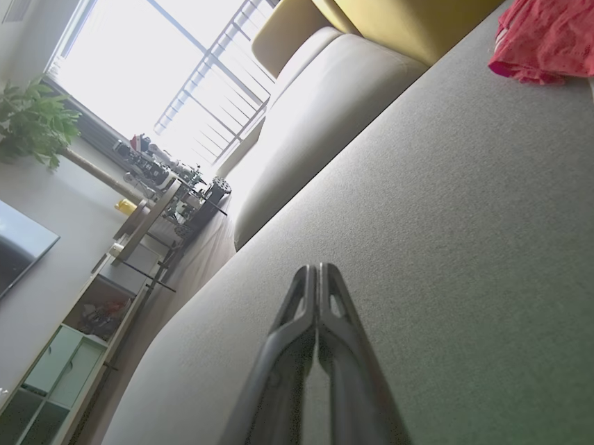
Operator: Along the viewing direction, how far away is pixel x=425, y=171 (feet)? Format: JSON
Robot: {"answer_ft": 0.9}
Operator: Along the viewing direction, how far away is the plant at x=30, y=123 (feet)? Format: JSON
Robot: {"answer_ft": 10.6}
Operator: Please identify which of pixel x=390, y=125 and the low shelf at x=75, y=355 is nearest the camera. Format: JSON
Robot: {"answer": "pixel x=390, y=125"}
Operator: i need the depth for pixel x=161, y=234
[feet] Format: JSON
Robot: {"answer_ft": 11.0}
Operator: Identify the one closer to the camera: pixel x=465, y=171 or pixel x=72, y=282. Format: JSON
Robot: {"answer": "pixel x=465, y=171"}
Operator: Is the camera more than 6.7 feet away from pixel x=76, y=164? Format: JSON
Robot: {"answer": true}
